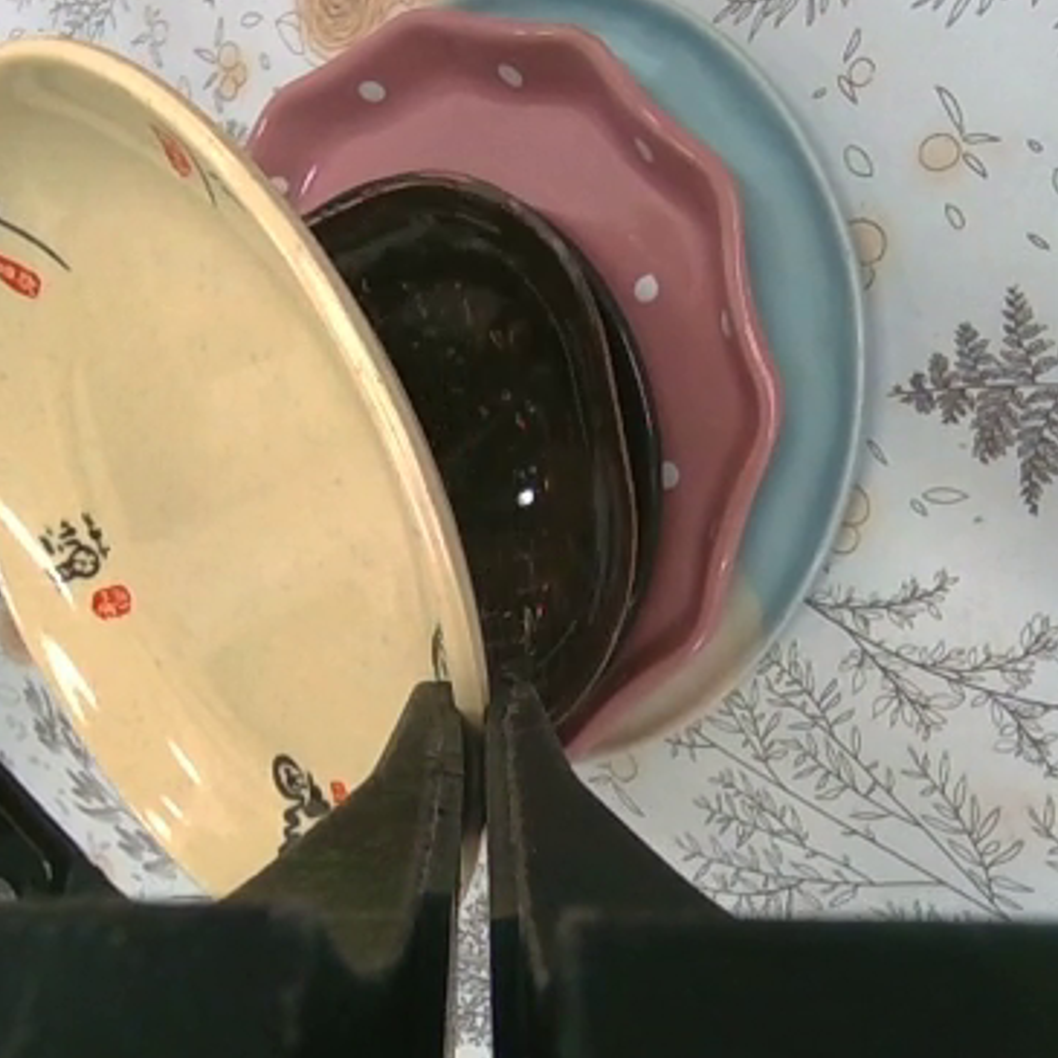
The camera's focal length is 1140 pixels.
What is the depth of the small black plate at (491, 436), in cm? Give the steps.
True size ~ 12.1 cm
Edge pixels: (429, 180), (618, 647)
Size in the image = sqrt((618 - 429)**2 + (647 - 180)**2) = 504 px
Depth = focal length * true size / size in the image = 1140 * 12.1 / 504 = 27.4 cm
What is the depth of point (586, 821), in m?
0.096
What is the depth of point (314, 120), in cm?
31.5
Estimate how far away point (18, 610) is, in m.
0.227
